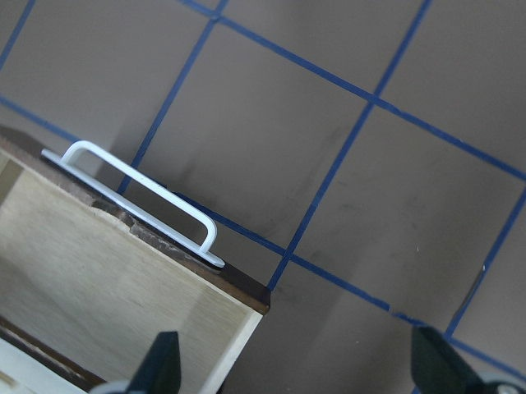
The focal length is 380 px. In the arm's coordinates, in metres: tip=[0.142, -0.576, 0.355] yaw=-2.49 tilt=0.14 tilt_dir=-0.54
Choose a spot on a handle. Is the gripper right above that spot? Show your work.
Handle: at (74, 152)
Where the gripper would land: (288, 249)
Error right in the picture ≈ -0.208 m
Error up in the picture ≈ 0.113 m
Picture right, in the arm's axes = (cos(yaw), sin(yaw)) = (cos(-2.49), sin(-2.49)) = (-0.795, -0.606)
Picture up, in the arm's axes = (-sin(yaw), cos(yaw)) = (0.606, -0.795)
Move = error right * picture right + error up * picture up = -0.208 * (-0.795, -0.606) + 0.113 * (0.606, -0.795) = (0.234, 0.036) m
Goal = tip + move = (0.142, -0.576) + (0.234, 0.036) = (0.376, -0.540) m
Length of the move = sqrt(0.234^2 + 0.036^2) = 0.237 m
Lined up (within 0.02 m)? 0.237 >= 0.02, so no
